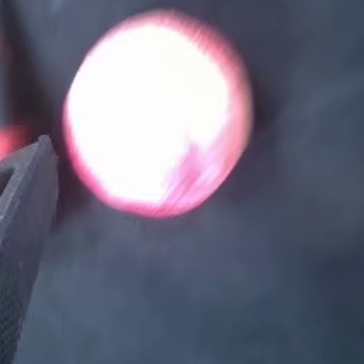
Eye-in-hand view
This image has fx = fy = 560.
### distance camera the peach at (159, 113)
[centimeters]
I'd say 18.5 cm.

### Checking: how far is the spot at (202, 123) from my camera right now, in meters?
Around 0.187 m.

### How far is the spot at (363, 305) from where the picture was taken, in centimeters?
Approximately 26.2 cm.

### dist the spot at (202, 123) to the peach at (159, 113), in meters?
Around 0.015 m, point to point.

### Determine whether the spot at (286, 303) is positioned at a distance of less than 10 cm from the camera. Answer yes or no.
No

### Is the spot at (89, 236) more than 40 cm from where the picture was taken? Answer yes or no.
No

